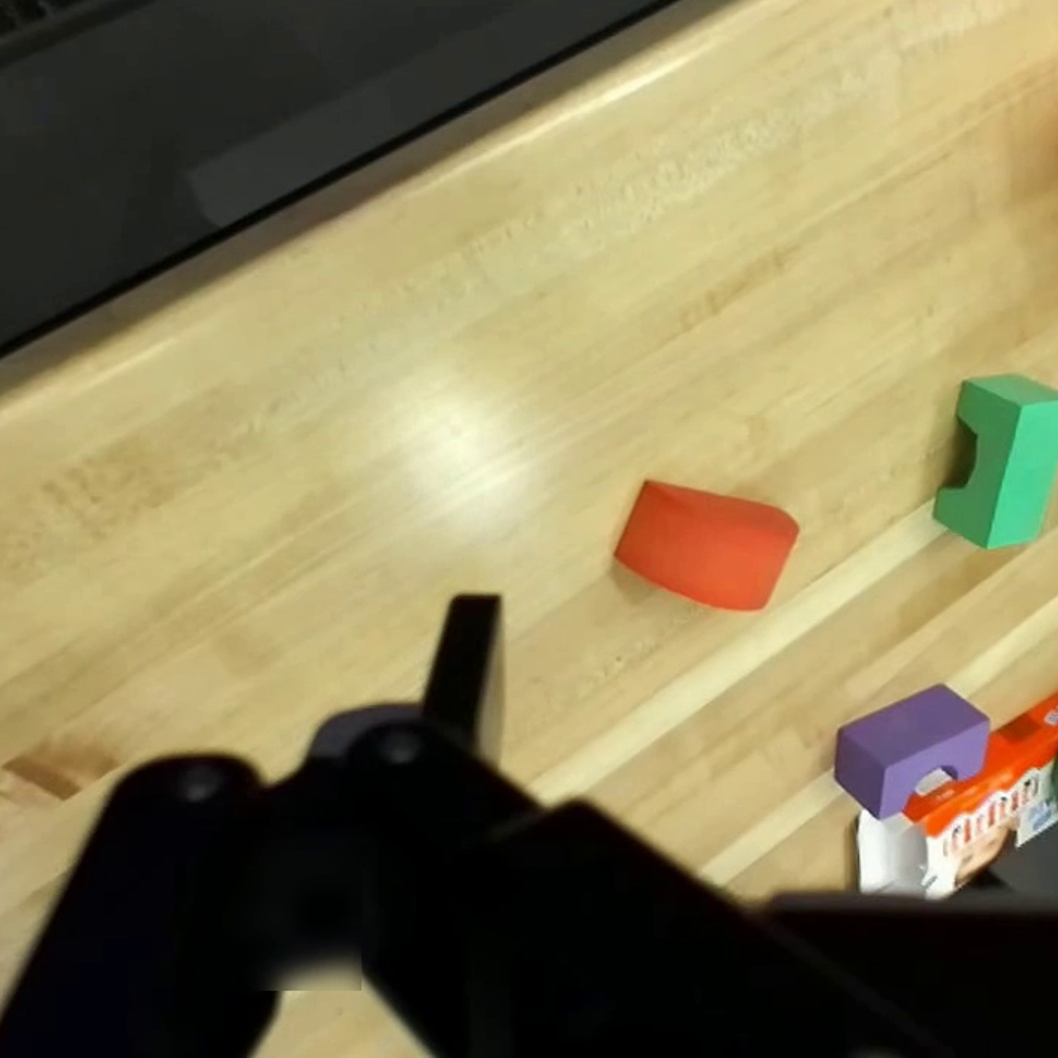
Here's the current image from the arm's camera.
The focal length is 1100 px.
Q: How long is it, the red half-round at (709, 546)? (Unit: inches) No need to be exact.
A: Roughly 3in at its longest.
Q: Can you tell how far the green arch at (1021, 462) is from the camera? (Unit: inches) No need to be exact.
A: That's 20in.
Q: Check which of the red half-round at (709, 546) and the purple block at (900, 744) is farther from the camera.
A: I think the purple block.
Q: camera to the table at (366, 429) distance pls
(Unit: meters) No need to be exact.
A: Its depth is about 0.38m.
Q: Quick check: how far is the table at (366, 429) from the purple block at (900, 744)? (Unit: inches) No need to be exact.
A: It's about 14in.
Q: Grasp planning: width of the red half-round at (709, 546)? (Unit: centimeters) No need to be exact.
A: It's about 5cm across.
